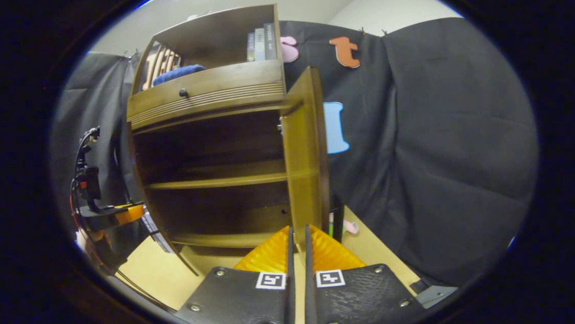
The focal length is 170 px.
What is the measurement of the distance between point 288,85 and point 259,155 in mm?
462

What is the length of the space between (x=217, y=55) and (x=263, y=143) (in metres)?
0.610

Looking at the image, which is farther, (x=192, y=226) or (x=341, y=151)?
(x=341, y=151)

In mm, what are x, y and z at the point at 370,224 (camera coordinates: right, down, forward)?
(617, 530, 1022)

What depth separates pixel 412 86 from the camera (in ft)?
2.060

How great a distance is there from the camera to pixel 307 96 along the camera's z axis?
17.7cm

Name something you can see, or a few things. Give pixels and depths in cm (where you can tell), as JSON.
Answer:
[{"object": "blue cloth", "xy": [176, 74], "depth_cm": 35.7}, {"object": "black handle", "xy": [337, 222]}, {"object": "drawer", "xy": [207, 94], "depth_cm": 36.3}]

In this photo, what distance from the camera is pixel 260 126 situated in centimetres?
69.0

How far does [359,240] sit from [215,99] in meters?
0.760

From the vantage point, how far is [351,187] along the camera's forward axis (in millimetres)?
930

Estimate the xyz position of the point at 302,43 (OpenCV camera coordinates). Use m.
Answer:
(0.075, -0.792, 0.721)

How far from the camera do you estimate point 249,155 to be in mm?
729

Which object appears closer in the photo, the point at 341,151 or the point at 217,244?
the point at 217,244

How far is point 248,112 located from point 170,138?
501 mm

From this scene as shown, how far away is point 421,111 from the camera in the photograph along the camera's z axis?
623 mm

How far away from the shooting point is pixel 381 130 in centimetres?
85.5

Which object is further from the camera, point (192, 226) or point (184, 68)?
point (192, 226)

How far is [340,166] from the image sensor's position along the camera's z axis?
0.892 metres
